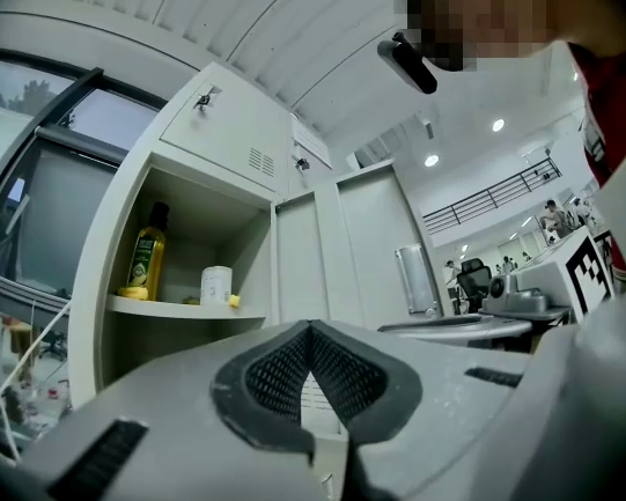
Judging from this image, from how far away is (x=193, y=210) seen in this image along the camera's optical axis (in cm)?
34.8

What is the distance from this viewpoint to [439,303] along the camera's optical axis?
19.5 cm

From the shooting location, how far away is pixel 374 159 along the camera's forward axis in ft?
14.644

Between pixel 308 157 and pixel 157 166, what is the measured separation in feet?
1.492

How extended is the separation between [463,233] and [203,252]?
6876 mm

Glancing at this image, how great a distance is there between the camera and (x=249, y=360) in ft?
0.215

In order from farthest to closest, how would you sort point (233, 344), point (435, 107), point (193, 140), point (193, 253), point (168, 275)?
point (435, 107), point (193, 253), point (168, 275), point (193, 140), point (233, 344)

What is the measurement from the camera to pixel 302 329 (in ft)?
0.350

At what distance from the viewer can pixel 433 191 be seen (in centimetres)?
544.2

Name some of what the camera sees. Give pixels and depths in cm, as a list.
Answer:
- white can (216, 286): 31.2 cm

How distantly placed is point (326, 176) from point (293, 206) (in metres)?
0.328

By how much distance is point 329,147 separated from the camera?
5.556 ft

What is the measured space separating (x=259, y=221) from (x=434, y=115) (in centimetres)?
549.8

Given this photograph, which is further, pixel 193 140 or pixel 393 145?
pixel 393 145

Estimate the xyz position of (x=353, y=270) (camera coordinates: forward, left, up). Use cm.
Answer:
(25.1, -5.9, -2.9)

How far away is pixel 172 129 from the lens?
0.213 m

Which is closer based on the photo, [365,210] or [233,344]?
[233,344]

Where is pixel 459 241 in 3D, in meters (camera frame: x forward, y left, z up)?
(4.852, -4.846, 0.216)
